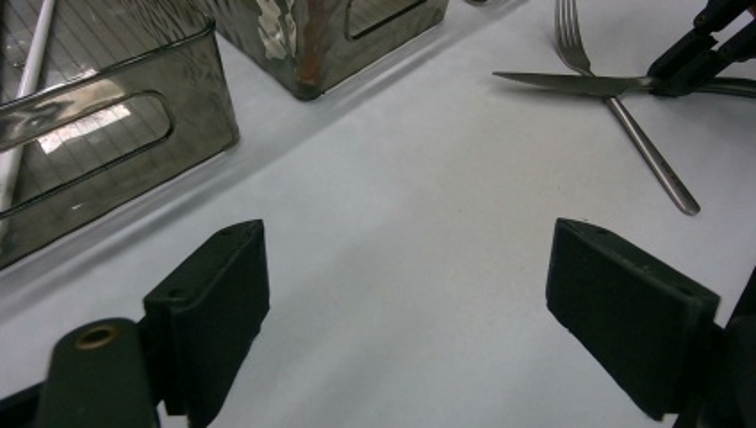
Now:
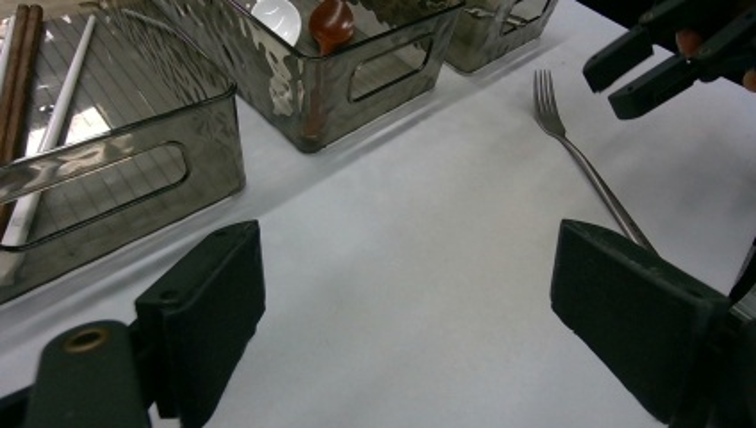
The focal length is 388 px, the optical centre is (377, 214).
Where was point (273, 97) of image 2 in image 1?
[264, 39]
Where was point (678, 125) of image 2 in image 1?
hidden
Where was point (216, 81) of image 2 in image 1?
[193, 19]
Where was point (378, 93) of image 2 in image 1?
[380, 29]
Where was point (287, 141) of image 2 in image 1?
[283, 88]
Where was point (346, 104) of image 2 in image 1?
[344, 42]
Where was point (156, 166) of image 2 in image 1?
[139, 119]
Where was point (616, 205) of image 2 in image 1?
[646, 145]
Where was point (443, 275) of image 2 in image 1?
[456, 227]
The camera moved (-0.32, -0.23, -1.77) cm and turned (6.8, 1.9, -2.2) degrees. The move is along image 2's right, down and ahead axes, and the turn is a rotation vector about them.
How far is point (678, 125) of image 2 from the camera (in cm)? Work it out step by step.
Same point in image 1: hidden, so can't triangulate
Estimated depth ≈ 37.8 cm
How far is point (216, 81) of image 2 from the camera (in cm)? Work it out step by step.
Same point in image 1: (193, 19)
Lens distortion: small
Corrected for the turn = (193, 19) rotated by (-6.8, -1.9, 2.2) degrees = (194, 64)
Shift in x = 194 − 216 = -22 px
Pixels from centre = 194 − 377 = -183 px
Depth = (focal length × move right − pixels from centre × move ahead) ÷ shift = (388 × (-0.32) − (-183) × (-1.77)) ÷ (-22) = (-124.16 − 323.91) ÷ (-22) = -448.07 ÷ (-22) = 20.4 cm
